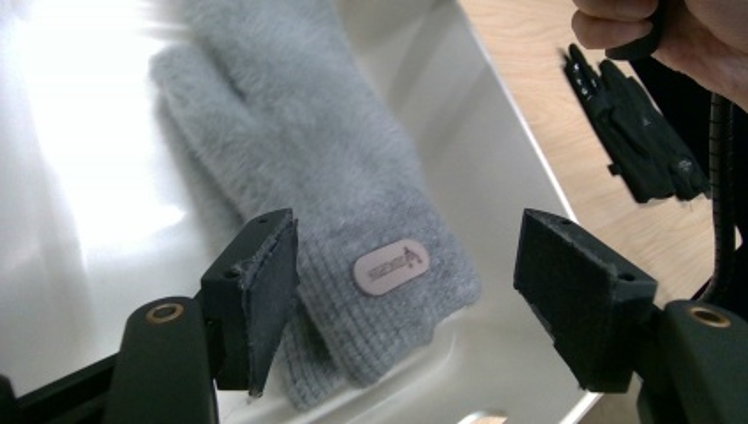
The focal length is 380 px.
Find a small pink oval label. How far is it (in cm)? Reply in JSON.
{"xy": [388, 267], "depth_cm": 15.2}
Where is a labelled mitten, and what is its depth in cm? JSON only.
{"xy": [300, 142], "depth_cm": 15.8}
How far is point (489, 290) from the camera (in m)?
0.216
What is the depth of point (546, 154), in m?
0.374
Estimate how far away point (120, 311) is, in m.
0.163
